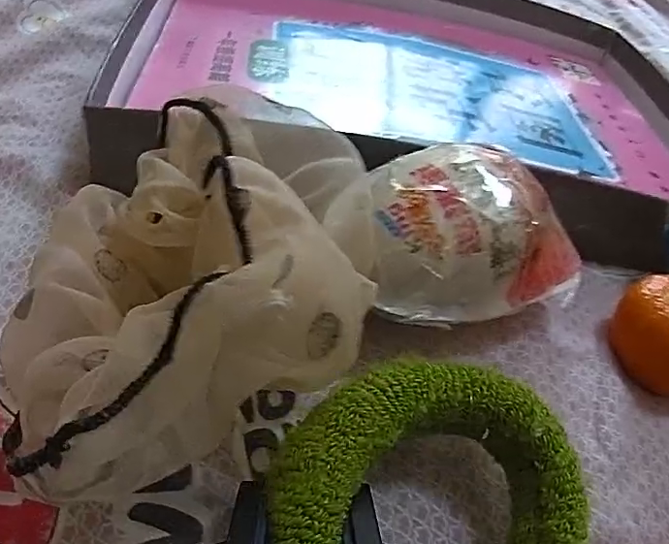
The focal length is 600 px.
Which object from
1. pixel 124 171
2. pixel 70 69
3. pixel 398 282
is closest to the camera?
pixel 398 282

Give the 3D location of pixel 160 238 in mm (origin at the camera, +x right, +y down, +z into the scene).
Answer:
(-39, -8, 131)

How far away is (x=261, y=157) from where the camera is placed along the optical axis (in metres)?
0.14

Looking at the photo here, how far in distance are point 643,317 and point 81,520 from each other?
16.4cm

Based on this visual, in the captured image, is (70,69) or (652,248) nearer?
(652,248)

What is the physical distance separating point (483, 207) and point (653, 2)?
65.3cm

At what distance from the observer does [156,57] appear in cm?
25.9

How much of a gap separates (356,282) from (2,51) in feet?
0.76

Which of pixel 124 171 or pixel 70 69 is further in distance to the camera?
pixel 70 69

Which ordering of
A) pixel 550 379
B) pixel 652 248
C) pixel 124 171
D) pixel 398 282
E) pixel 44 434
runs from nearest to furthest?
pixel 44 434, pixel 398 282, pixel 550 379, pixel 124 171, pixel 652 248

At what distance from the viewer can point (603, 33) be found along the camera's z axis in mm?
379

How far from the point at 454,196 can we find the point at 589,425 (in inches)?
3.00

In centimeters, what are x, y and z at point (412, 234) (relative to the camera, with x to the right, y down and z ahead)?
(1.8, -0.9, 14.2)

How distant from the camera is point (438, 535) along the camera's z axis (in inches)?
4.99

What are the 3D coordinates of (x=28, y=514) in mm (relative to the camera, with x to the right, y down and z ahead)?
(-67, 52, 111)

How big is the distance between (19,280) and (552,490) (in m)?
0.15

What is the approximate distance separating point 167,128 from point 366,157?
0.209 ft

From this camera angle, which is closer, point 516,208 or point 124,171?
point 516,208

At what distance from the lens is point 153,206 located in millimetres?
132

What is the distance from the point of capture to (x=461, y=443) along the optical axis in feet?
0.47

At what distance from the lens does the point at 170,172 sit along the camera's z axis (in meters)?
0.14

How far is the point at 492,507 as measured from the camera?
0.13 meters

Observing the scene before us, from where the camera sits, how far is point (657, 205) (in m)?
0.20
